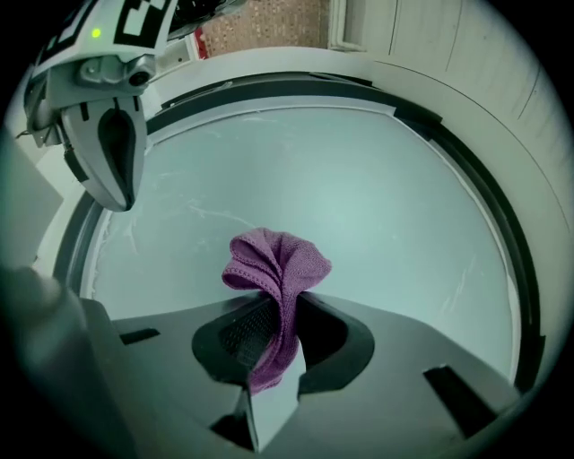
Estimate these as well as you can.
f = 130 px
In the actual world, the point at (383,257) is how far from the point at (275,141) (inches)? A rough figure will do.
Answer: Looks like 14 in.
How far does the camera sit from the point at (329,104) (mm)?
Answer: Maybe 464 mm.
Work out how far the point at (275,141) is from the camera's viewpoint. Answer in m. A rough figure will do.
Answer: 0.32 m.
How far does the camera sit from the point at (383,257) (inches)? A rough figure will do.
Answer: Approximately 7 in.
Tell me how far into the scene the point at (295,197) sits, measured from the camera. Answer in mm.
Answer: Its depth is about 222 mm.
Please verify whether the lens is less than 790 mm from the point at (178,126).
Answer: Yep.
